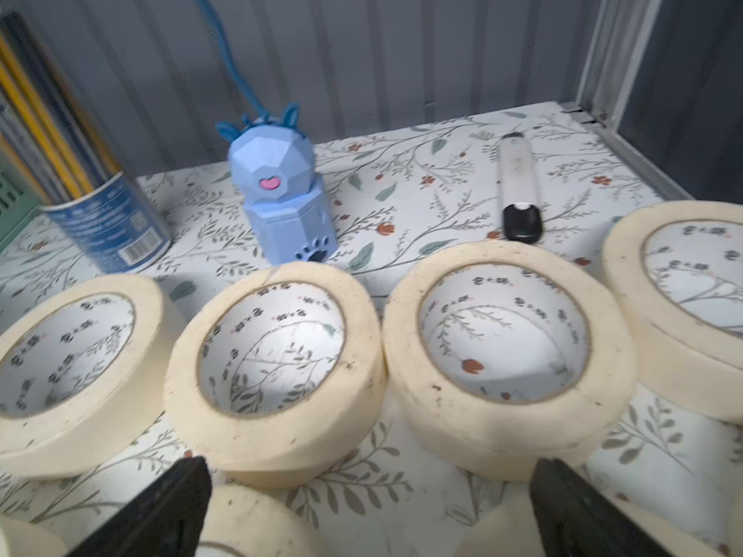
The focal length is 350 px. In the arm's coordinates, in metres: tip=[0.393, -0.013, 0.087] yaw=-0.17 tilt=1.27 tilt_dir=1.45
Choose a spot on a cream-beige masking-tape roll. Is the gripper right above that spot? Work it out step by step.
Cream-beige masking-tape roll: at (42, 383)
Going straight down, the gripper lands at: (398, 546)
Offset right in the image ≈ -0.233 m
Offset up in the image ≈ 0.084 m
Image right, in the arm's axes = (cos(yaw), sin(yaw)) = (cos(-0.17), sin(-0.17)) = (0.986, -0.169)
Image up, in the arm's axes = (-sin(yaw), cos(yaw)) = (0.169, 0.986)
Move = offset right × image right + offset up × image up = -0.233 × (0.986, -0.169) + 0.084 × (0.169, 0.986) = (-0.216, 0.122) m
Goal = tip + move = (0.393, -0.013) + (-0.216, 0.122) = (0.177, 0.109) m
Distance to move = √((-0.216)² + 0.122²) = 0.248 m
Lined up (within 0.02 m)? 0.248 ≥ 0.02, so no
